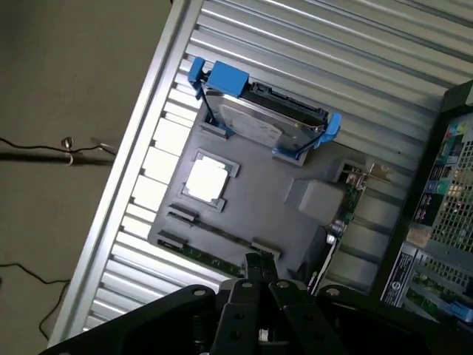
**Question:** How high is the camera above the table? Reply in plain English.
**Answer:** The camera is at 0.372 m.

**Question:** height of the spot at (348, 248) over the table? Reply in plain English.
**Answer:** It's 0.000 m up.

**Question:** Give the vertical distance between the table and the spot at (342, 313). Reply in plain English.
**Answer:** It's 0.274 m up.

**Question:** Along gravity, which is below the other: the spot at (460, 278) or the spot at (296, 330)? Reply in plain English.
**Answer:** The spot at (460, 278) is lower.

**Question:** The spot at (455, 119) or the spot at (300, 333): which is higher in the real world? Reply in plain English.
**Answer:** It's the spot at (300, 333).

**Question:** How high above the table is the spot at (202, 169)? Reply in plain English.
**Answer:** Its height is 0.022 m.

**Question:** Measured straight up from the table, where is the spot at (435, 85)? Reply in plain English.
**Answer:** It's 0.000 m up.

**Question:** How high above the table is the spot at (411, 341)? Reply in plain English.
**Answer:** It's 0.290 m up.

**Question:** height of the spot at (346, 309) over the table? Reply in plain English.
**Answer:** It's 0.275 m up.

